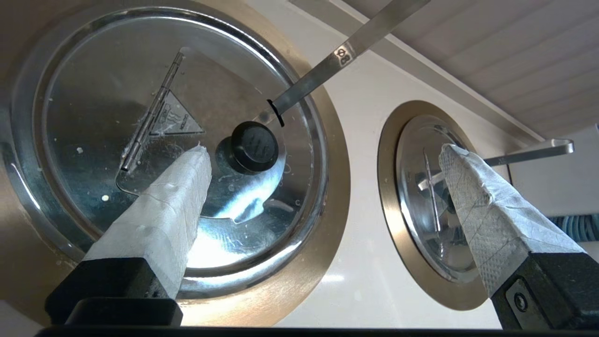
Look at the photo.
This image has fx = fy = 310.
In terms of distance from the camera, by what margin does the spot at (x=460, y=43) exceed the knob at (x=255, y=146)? approximately 0.202m
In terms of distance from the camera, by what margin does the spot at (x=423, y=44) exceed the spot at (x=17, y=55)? approximately 0.270m
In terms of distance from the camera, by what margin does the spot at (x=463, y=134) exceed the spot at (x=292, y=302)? approximately 0.260m
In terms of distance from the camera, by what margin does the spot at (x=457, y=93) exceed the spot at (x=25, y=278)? approximately 0.368m
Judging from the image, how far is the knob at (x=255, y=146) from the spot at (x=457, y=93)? approximately 0.437m
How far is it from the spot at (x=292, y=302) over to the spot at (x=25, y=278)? approximately 0.177m
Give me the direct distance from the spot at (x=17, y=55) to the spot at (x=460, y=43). approximately 0.511m
